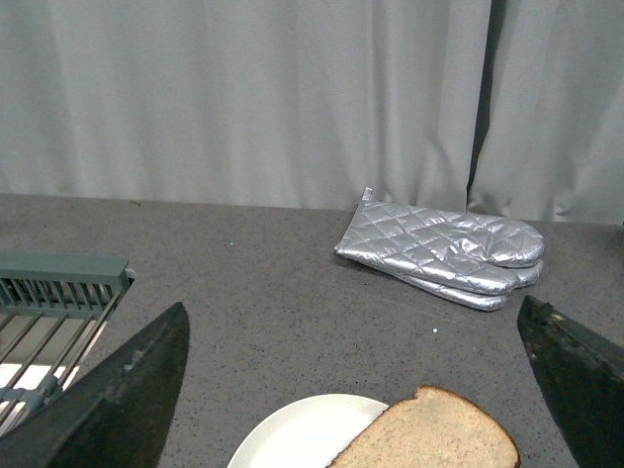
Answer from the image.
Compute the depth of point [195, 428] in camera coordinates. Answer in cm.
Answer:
34.1 cm
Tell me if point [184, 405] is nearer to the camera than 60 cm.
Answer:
yes
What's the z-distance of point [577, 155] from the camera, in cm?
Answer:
59.9 cm
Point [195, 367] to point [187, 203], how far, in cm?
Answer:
35.0 cm
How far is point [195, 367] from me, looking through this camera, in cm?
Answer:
39.3 cm
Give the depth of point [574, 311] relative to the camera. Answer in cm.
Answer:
48.0 cm
